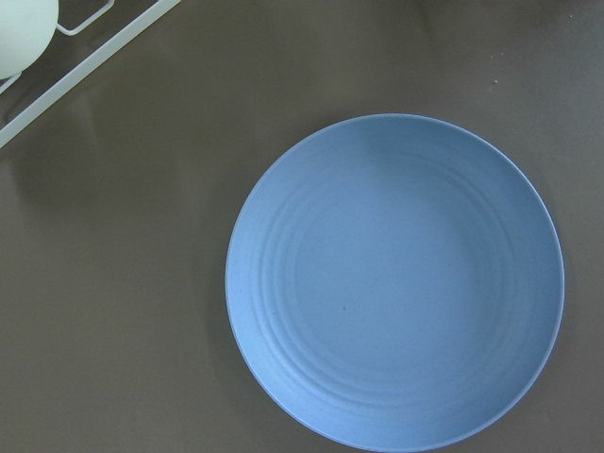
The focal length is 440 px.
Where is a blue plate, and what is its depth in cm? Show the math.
Pixel: (394, 273)
Edge pixels: (226, 283), (562, 283)
Apparent size = 562 - 226 = 336 px
True size ≈ 23.2 cm
Depth = focal length * true size / apparent size = 440 * 23.2 / 336 = 30.4 cm
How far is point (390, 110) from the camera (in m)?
0.332
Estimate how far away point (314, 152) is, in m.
0.309
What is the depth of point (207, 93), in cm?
33.6
